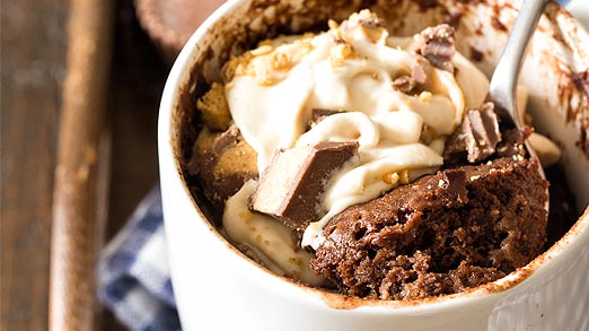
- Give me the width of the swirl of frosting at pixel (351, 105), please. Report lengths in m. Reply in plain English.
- It's about 0.046 meters across.
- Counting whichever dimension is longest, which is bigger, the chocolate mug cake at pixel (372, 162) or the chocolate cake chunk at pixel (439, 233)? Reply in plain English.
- The chocolate mug cake, I'd say.
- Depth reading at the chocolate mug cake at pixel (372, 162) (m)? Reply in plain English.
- 0.385 meters.
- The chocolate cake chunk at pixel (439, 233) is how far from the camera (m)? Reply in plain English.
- 0.380 meters or so.
